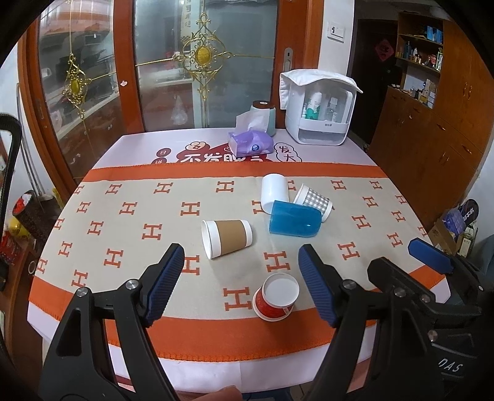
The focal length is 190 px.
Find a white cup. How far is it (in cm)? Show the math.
Position in the image: (273, 191)
Edge pixels: (261, 193), (288, 193)
Size in the image = 288 - 261 = 27 px
True size ≈ 6.7 cm
Distance = focal length * true size / size in the image = 190 * 6.7 / 27 = 47.1 cm
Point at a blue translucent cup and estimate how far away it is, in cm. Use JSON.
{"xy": [294, 222], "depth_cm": 37.5}
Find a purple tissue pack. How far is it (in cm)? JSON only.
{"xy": [251, 144], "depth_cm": 62.4}
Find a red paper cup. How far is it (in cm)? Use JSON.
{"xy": [276, 296], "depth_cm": 23.9}
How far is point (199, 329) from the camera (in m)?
0.255
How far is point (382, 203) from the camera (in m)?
0.499
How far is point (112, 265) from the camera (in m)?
0.321
